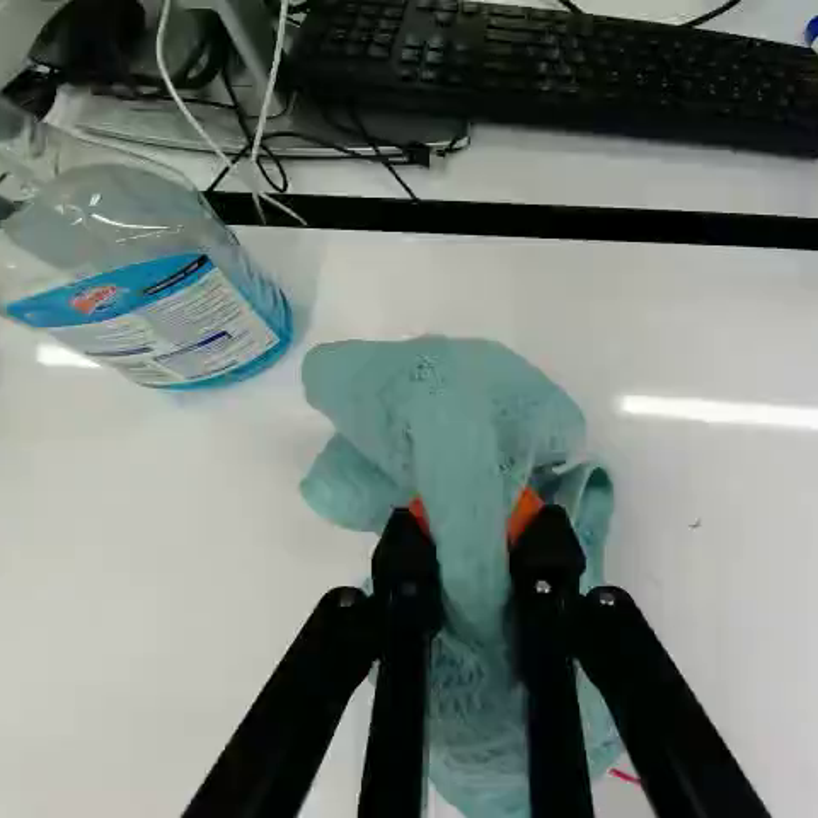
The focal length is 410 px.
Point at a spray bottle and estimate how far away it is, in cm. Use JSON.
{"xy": [193, 324], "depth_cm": 22.3}
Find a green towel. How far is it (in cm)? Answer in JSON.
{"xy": [452, 399], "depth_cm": 12.7}
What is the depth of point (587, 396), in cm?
28.7
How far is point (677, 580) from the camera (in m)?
0.256
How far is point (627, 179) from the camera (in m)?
0.327
